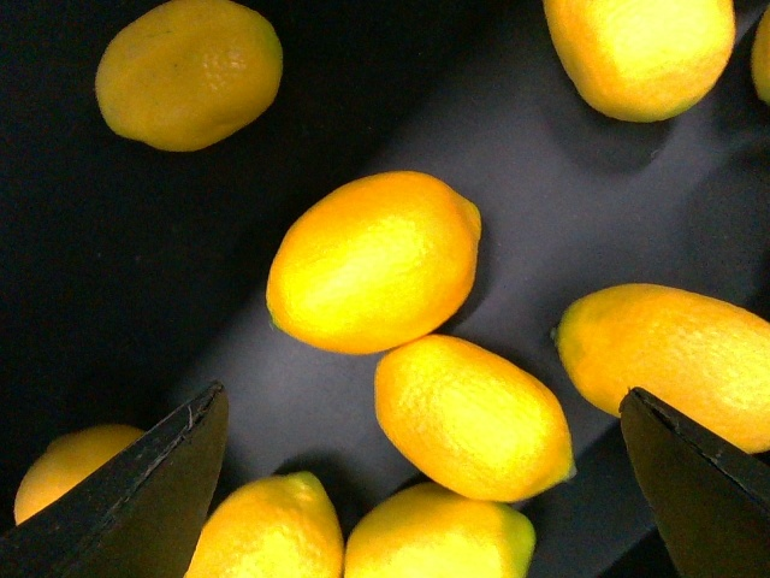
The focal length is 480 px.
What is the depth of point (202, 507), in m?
0.09
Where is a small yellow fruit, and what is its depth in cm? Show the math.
Position in the image: (466, 414)
Endpoints: (375, 373), (570, 470)
Apparent size = sqrt((570 - 375)^2 + (470 - 373)^2) = 218 px
True size ≈ 8.0 cm
Distance from the camera = focal length * true size / apparent size = 480 * 8.0 / 218 = 17.6 cm
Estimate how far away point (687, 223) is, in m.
0.19
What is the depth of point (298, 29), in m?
0.23
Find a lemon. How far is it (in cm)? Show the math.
Position in the image: (190, 71)
Endpoints: (96, 75), (280, 75)
Apparent size = 280 - 96 = 184 px
True size ≈ 7.6 cm
Distance from the camera = focal length * true size / apparent size = 480 * 7.6 / 184 = 19.8 cm
